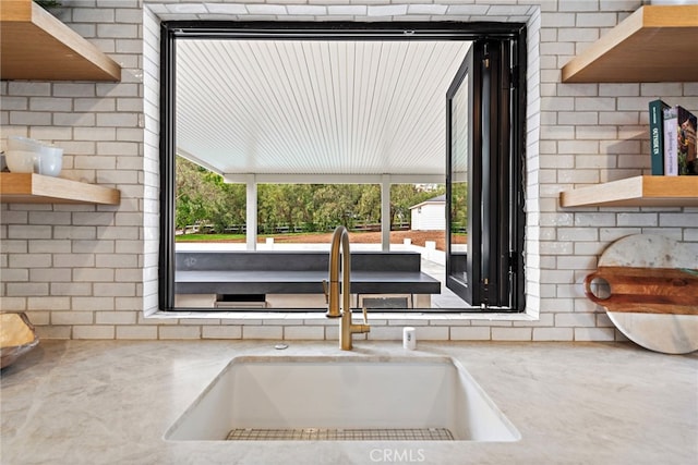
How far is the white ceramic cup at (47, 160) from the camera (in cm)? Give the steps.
Edges: (49, 144), (49, 176)
Real size ~ 9.2 cm
Apparent size = 176 - 144 = 32 px
Focal length ~ 430 px
Depth = focal length * real size / apparent size = 430 * 9.2 / 32 = 123.6 cm
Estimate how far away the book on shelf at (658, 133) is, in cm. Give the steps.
Edges: (659, 99), (659, 175)
Real size ~ 21.7 cm
Apparent size = 175 - 99 = 76 px
Depth = focal length * real size / apparent size = 430 * 21.7 / 76 = 122.8 cm
